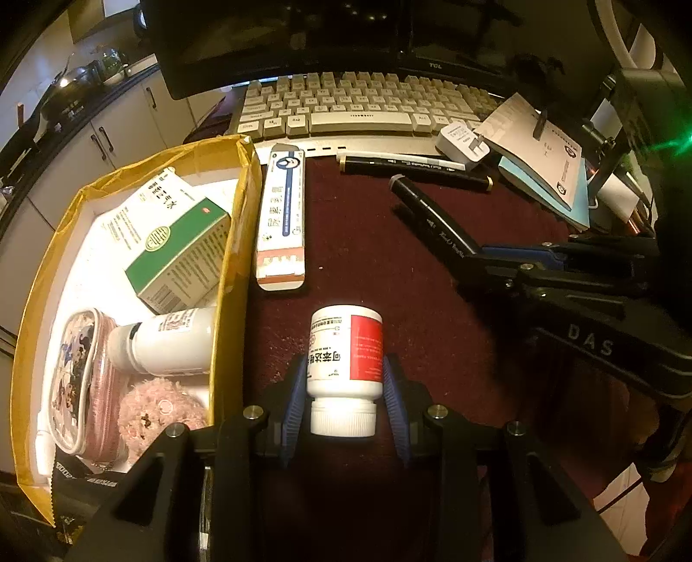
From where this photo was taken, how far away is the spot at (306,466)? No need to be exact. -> 12 cm
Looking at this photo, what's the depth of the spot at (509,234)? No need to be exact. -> 20 cm
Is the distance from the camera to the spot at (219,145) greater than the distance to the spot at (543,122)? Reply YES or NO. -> NO
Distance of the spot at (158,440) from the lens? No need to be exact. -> 6 cm
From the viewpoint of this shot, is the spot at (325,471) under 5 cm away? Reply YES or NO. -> NO
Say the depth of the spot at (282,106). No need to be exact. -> 23 cm
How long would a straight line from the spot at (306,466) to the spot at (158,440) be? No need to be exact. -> 8 cm
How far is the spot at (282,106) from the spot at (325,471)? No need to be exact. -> 32 cm
